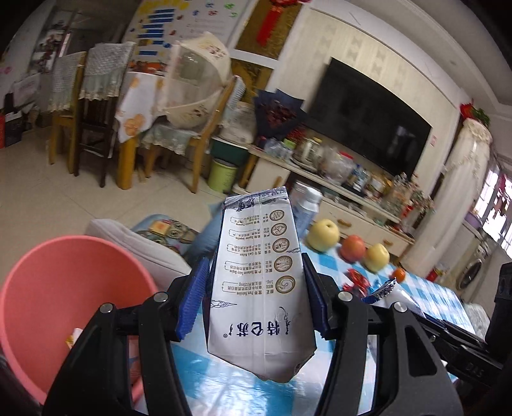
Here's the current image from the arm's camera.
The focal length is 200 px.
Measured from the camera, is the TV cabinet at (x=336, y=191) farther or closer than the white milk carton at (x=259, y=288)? Farther
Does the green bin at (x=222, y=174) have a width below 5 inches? No
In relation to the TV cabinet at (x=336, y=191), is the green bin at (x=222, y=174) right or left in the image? Left
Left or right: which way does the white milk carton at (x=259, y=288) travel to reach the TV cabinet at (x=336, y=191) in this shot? Right
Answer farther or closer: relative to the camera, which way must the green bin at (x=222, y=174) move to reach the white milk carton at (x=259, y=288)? Closer
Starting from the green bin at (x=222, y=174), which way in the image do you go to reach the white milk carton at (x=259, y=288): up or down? Down
